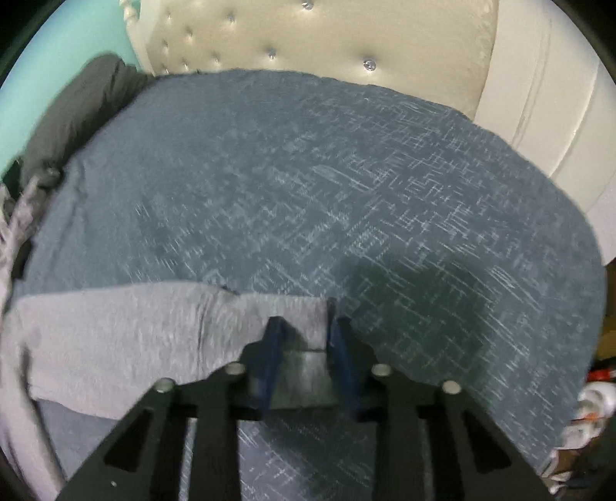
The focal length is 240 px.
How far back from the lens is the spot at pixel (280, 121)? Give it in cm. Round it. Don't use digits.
twenty-three centimetres
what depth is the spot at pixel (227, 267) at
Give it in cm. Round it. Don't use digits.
fifteen centimetres
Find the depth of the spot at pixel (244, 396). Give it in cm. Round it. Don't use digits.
seven centimetres
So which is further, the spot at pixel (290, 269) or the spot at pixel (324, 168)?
the spot at pixel (324, 168)
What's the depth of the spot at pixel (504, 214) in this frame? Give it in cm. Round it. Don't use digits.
twelve centimetres
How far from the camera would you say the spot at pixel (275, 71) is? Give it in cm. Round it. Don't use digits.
thirty-two centimetres
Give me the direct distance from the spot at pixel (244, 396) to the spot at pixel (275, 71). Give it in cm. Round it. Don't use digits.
forty-seven centimetres
